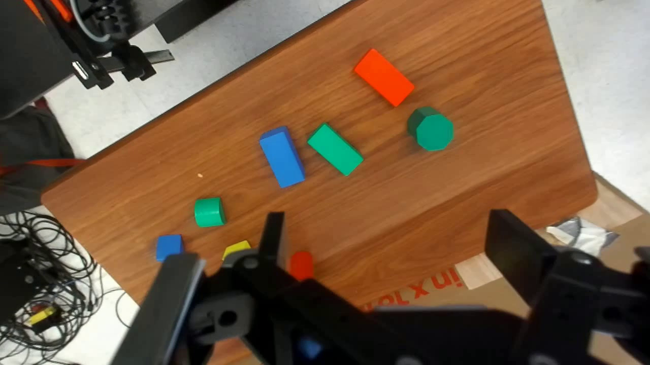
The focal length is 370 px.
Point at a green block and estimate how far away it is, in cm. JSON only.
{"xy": [326, 141], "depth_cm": 40.3}
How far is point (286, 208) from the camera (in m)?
0.458
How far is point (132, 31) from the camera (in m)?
0.391
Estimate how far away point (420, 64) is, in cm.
39.3
